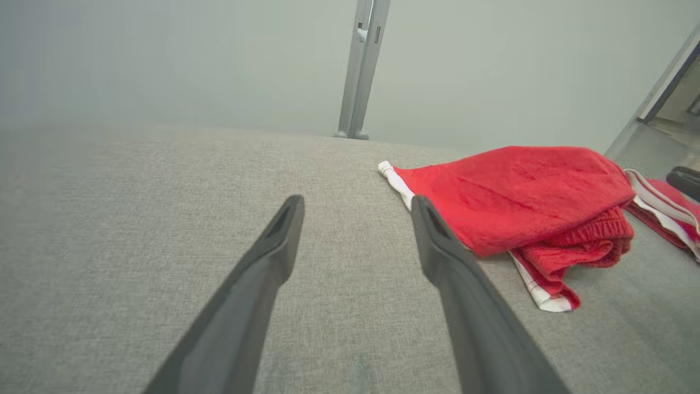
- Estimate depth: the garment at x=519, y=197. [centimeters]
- Maybe 23.4 centimeters.
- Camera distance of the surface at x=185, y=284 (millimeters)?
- Close to 175 millimeters.
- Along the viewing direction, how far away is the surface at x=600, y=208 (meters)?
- Its depth is about 0.206 meters.
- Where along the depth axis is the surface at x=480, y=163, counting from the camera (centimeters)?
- That's 26.7 centimeters.
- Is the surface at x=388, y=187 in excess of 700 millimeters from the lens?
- No
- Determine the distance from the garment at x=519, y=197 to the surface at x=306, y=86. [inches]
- They're about 21.8 inches apart.
